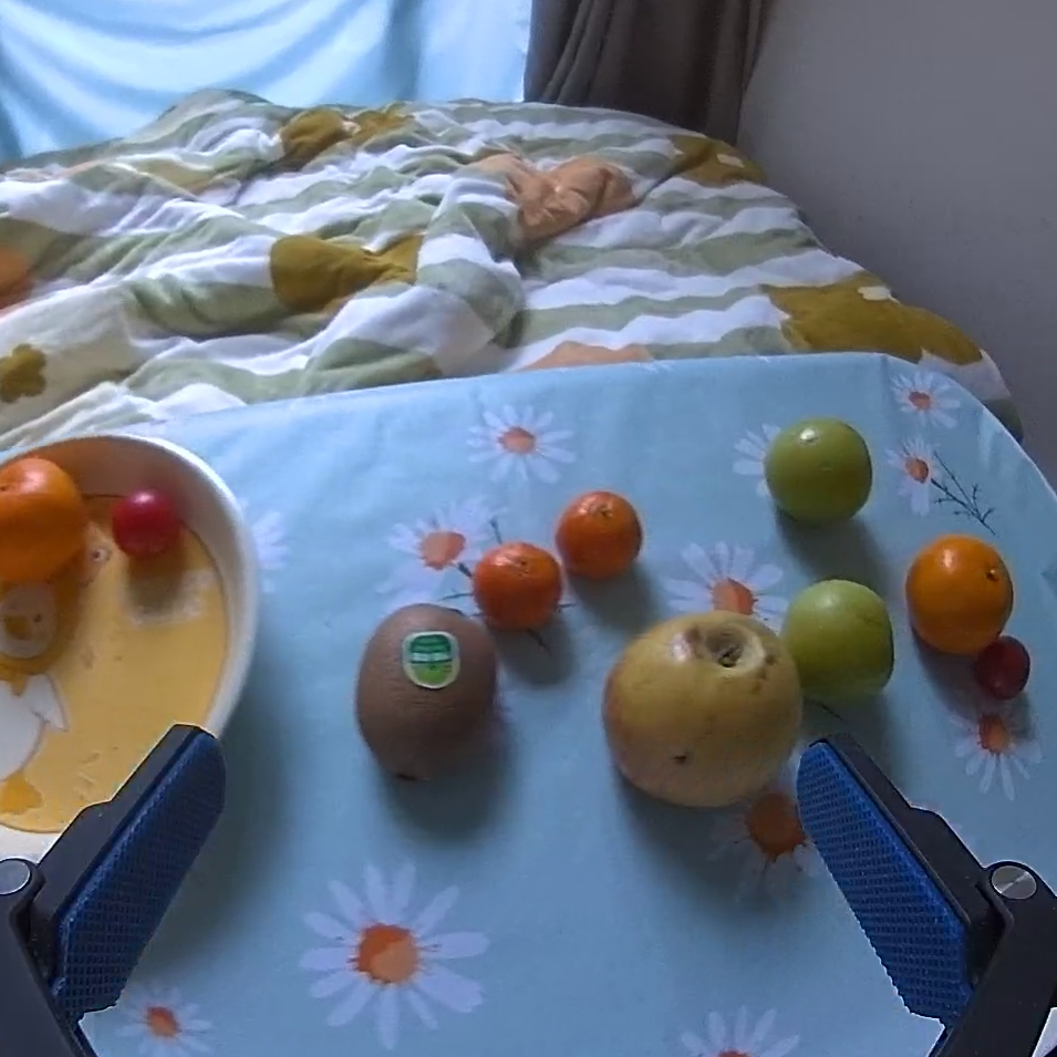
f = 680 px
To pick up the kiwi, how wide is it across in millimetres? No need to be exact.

Roughly 48 mm

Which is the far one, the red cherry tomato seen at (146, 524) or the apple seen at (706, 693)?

The red cherry tomato

